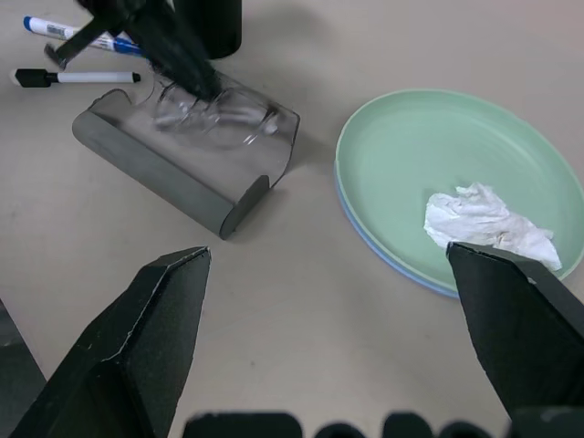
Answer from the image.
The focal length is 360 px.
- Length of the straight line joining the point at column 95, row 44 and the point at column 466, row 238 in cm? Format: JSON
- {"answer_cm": 13.8}
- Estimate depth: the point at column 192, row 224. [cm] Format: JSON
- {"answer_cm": 9.6}
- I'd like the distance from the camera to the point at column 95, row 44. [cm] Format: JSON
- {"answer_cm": 12.6}
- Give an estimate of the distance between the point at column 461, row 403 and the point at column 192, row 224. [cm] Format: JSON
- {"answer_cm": 7.8}
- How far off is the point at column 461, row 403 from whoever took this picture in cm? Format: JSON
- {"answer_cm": 8.0}
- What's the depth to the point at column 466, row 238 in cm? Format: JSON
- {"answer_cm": 9.4}
